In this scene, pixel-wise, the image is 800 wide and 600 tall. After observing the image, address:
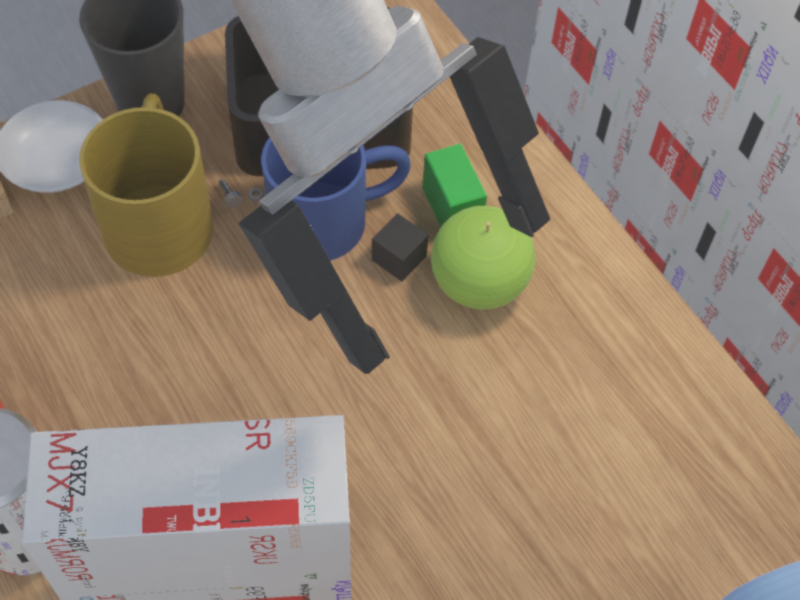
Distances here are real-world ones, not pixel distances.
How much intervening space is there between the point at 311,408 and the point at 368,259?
0.13 meters

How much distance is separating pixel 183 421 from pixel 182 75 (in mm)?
278

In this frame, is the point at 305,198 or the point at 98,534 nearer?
the point at 98,534

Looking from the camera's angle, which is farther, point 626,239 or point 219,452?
point 626,239

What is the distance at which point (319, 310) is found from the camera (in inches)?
23.98

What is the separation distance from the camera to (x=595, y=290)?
3.122 ft

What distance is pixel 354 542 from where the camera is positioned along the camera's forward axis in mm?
848

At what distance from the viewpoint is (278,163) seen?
944mm

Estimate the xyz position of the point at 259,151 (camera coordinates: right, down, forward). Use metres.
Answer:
(-0.107, -0.113, 0.968)

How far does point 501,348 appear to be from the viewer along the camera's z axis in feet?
3.03

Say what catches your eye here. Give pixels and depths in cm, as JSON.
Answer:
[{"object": "box", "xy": [192, 511], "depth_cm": 65.0}, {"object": "cube", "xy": [399, 247], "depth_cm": 93.1}]

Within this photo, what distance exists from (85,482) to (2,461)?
0.355 feet

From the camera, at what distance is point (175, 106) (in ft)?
3.30

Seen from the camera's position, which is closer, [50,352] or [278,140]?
[278,140]

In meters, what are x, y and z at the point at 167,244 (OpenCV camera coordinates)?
(-0.167, -0.040, 0.915)

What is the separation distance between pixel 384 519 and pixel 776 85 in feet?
1.62

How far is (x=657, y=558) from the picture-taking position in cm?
84.8

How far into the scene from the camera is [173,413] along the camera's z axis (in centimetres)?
89.2
